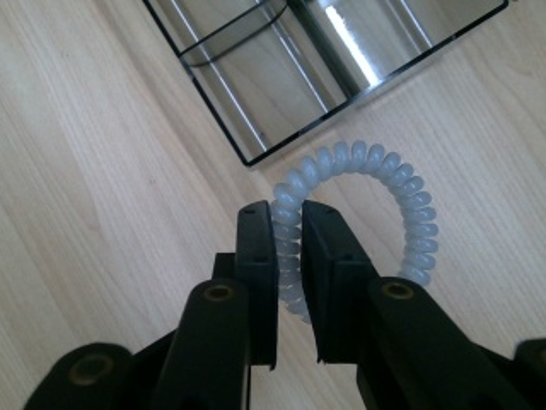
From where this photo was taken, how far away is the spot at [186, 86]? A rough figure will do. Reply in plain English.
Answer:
From the viewpoint of this photo, the spot at [186, 86] is 190 millimeters away.
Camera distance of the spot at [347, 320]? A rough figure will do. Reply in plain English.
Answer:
Seen from the camera, the spot at [347, 320] lies at a depth of 77 millimeters.
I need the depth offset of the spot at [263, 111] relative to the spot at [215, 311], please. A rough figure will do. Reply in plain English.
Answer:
The depth offset of the spot at [263, 111] relative to the spot at [215, 311] is 128 millimeters.
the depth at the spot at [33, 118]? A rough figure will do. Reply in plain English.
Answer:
In this image, the depth of the spot at [33, 118] is roughly 187 millimeters.
